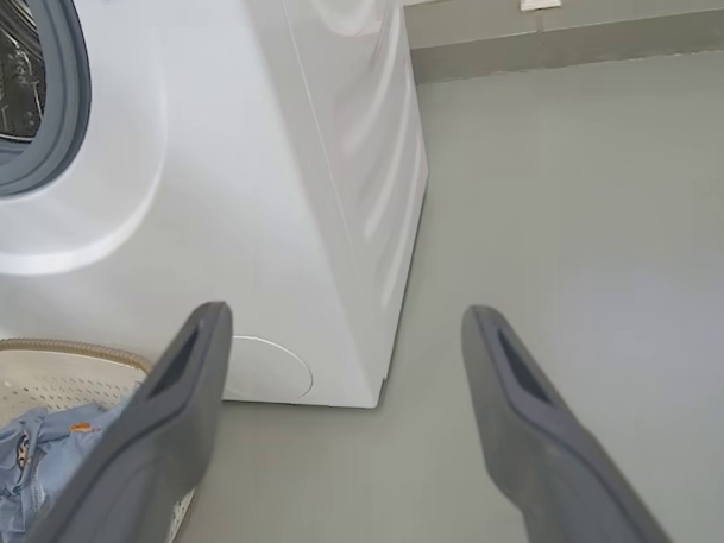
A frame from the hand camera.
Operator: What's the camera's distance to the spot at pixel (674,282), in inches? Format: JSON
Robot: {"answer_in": 24.7}
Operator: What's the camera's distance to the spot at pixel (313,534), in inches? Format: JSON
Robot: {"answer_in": 20.1}
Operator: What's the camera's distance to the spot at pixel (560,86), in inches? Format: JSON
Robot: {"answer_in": 38.5}
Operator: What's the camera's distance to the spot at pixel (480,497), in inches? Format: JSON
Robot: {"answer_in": 19.9}
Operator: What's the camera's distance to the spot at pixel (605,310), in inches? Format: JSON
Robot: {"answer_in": 24.4}
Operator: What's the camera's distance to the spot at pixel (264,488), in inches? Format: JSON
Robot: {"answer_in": 21.7}
